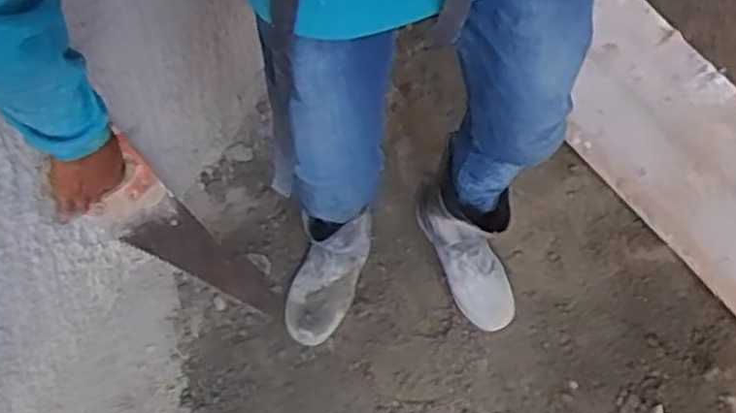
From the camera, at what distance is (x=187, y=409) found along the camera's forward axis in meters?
1.139

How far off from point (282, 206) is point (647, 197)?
643 millimetres

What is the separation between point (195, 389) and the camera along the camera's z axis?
1145 millimetres

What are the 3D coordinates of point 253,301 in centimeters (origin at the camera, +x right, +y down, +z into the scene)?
(-18.5, 15.5, 114.7)

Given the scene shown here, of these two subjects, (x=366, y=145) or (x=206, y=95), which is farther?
(x=206, y=95)

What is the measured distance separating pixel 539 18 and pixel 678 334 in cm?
75.7

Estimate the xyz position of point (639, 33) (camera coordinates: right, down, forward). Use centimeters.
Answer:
(51.3, -32.7, 137.7)

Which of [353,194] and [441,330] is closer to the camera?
[353,194]

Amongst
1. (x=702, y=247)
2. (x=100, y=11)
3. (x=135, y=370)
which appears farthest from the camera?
(x=702, y=247)

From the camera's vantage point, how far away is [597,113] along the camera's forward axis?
1.328 metres

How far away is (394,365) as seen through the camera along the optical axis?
46.32 inches

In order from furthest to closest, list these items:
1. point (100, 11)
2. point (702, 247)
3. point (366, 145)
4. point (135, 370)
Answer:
point (702, 247) → point (135, 370) → point (100, 11) → point (366, 145)

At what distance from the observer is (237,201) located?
1.250 meters

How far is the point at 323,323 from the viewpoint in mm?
1148

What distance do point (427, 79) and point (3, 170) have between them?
0.823 meters

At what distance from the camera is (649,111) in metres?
1.336

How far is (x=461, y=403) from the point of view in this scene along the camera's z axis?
1.160m

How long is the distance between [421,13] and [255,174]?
710 mm

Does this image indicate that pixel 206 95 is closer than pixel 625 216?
Yes

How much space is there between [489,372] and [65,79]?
842 millimetres

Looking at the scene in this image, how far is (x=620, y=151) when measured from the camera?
4.271 feet

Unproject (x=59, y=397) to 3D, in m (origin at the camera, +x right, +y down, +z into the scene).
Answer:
(-0.465, 0.287, 1.052)

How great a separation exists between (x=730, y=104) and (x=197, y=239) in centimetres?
98.9
